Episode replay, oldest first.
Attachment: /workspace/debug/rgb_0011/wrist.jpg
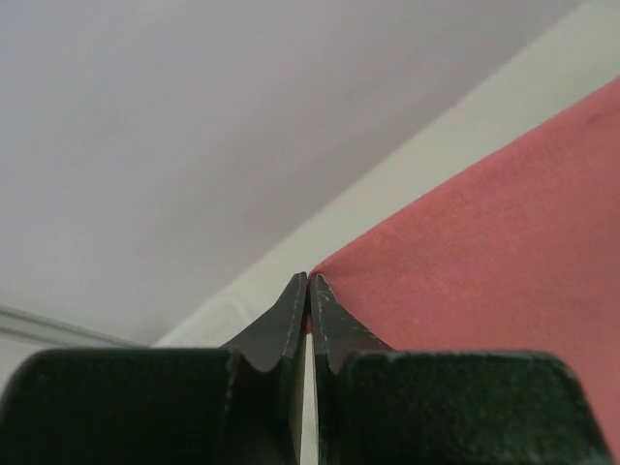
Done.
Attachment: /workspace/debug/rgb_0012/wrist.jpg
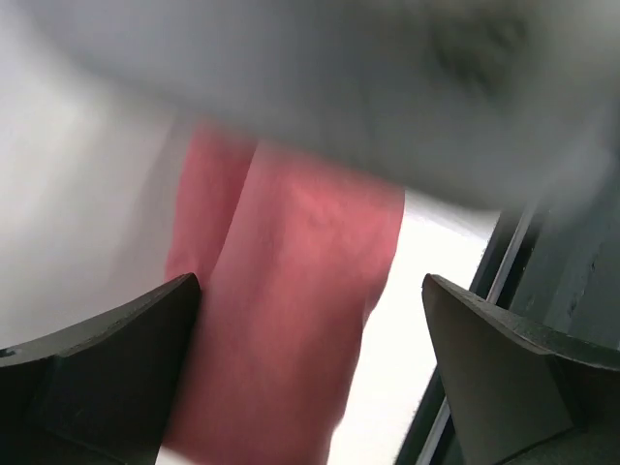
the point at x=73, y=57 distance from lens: 16 cm
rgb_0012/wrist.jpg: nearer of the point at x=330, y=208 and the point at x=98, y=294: the point at x=330, y=208
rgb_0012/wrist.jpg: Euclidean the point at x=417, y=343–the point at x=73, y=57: 23 cm
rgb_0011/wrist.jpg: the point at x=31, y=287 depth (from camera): 50 cm
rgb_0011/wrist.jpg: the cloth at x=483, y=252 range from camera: 20 cm
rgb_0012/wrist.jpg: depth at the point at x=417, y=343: 24 cm
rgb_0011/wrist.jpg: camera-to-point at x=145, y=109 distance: 42 cm
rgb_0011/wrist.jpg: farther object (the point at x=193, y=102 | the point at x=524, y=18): the point at x=524, y=18
